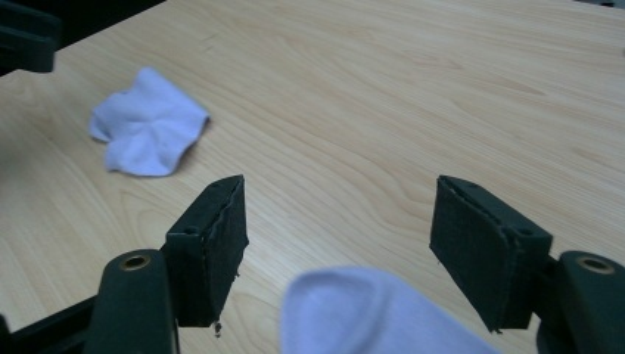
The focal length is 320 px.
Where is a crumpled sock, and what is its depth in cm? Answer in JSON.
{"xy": [148, 133], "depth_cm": 26.6}
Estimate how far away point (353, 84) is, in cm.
29.7
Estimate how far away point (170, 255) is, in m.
0.067
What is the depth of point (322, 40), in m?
0.352
